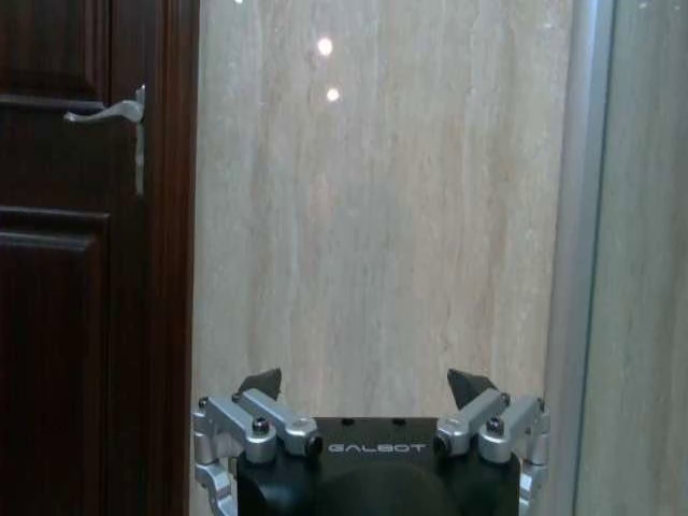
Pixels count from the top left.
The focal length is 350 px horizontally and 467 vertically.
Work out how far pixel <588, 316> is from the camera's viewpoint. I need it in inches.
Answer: About 17.5 in
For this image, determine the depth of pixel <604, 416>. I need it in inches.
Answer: About 19.2 in
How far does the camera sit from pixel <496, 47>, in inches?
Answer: About 18.5 in
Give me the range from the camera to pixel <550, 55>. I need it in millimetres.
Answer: About 472 mm
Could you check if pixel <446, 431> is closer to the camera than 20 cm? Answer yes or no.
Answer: Yes
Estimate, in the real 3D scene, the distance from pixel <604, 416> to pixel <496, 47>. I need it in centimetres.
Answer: About 41.6 cm
